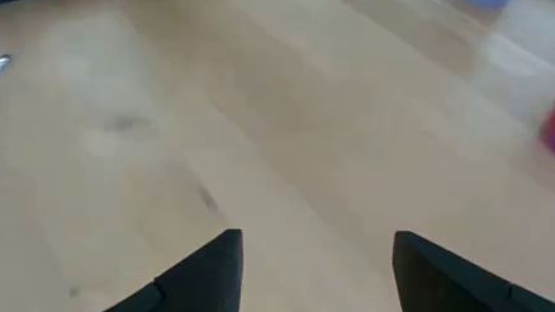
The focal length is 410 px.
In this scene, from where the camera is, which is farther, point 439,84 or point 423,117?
point 439,84

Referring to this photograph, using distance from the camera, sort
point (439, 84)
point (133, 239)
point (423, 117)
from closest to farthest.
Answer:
point (133, 239)
point (423, 117)
point (439, 84)

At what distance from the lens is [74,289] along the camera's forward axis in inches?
8.46

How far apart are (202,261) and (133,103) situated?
0.25 m

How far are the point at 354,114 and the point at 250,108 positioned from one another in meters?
0.08

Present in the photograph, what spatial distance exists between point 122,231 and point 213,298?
0.597 ft

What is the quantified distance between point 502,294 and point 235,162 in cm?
22.1

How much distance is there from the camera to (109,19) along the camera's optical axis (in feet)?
1.23

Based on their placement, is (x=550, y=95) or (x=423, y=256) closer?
(x=423, y=256)

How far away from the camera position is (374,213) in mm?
258

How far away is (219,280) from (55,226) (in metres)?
0.20

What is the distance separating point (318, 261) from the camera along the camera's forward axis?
0.23m

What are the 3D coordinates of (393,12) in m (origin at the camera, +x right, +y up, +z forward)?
(0.116, 0.142, 0.415)

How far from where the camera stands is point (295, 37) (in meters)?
0.37

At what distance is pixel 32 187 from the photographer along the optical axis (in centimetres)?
25.5

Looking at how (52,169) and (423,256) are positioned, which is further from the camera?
(52,169)

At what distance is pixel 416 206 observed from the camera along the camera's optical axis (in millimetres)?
264

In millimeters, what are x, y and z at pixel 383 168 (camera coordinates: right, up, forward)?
(73, -9, 283)

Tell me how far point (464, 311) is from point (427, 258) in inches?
0.62

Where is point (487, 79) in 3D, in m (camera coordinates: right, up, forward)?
(0.181, 0.066, 0.355)

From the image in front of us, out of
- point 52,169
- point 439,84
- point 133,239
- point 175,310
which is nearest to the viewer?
point 175,310

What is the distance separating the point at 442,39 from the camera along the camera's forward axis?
389 millimetres

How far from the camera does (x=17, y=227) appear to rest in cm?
23.6
